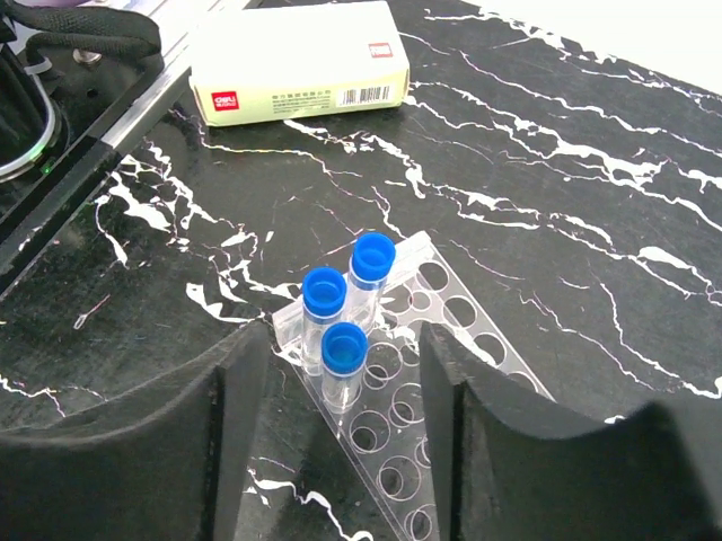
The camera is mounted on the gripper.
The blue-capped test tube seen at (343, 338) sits 1.3 centimetres from the gripper's fingertips.
